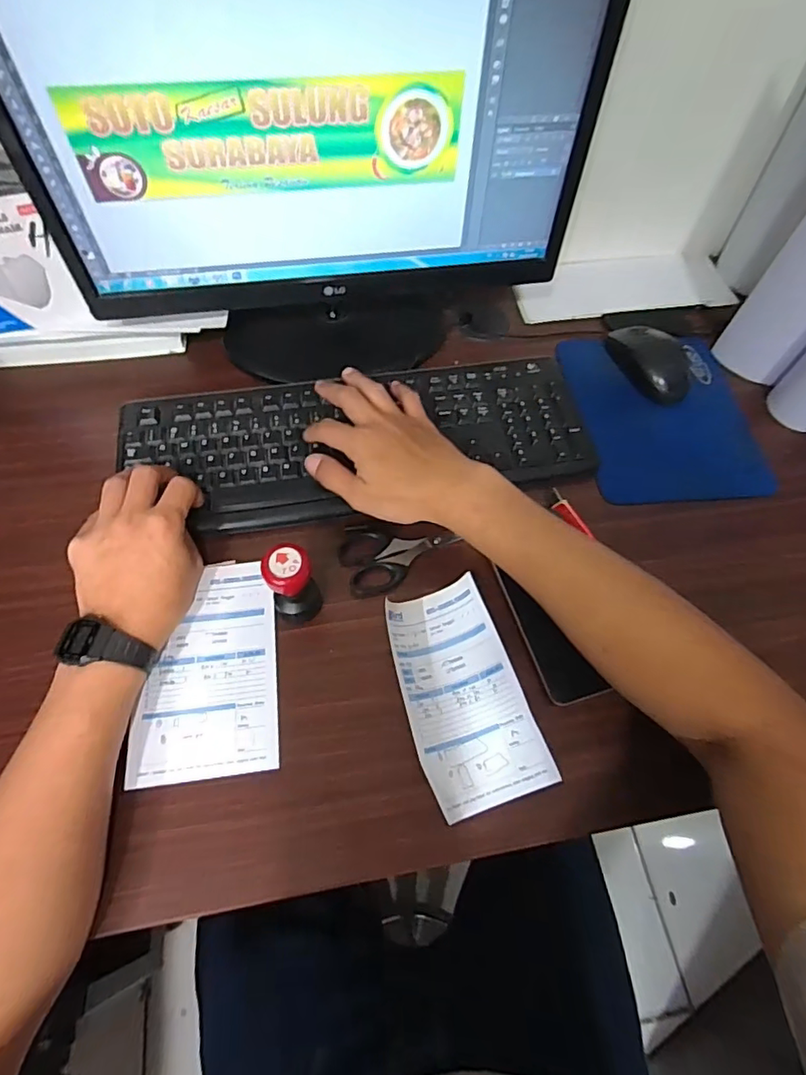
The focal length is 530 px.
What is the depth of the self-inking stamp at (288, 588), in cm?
40.7
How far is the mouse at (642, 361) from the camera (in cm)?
57.3
